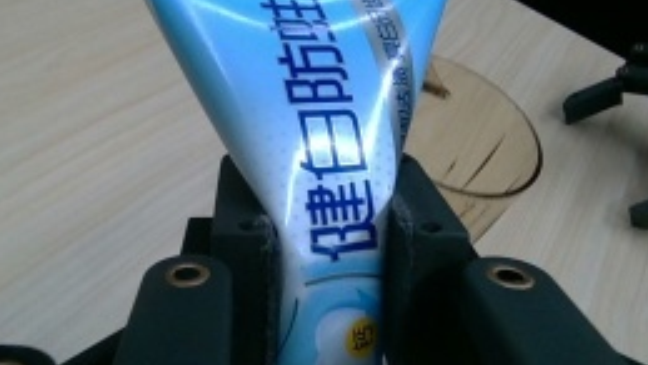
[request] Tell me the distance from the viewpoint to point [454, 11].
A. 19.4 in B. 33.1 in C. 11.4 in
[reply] A
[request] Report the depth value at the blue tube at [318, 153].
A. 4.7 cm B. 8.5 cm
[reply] B
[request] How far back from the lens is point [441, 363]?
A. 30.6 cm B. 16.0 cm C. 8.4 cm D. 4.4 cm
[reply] C
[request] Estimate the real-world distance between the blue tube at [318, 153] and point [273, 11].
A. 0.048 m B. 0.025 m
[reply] B
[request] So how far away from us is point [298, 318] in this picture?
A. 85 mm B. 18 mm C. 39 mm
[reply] A
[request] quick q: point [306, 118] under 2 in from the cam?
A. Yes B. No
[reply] B
